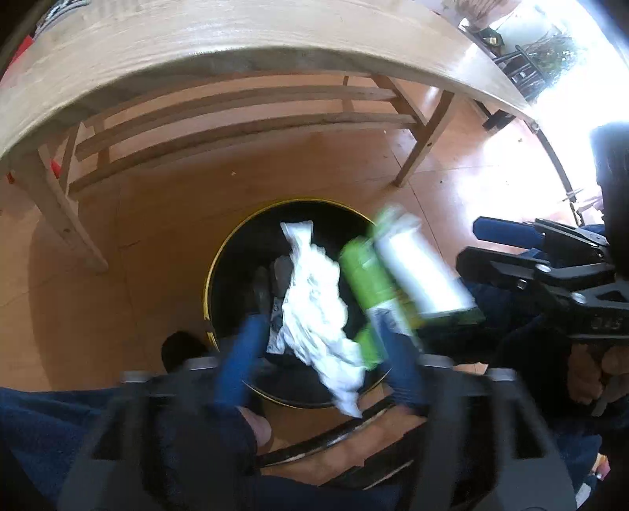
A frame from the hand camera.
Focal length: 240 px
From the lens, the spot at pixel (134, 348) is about 0.38 metres away.
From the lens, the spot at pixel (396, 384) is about 0.07 metres away.
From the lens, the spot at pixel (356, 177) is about 0.63 metres away.
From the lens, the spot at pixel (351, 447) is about 0.44 metres away.
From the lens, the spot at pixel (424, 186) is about 0.70 metres away.
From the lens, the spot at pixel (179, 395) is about 0.06 metres away.
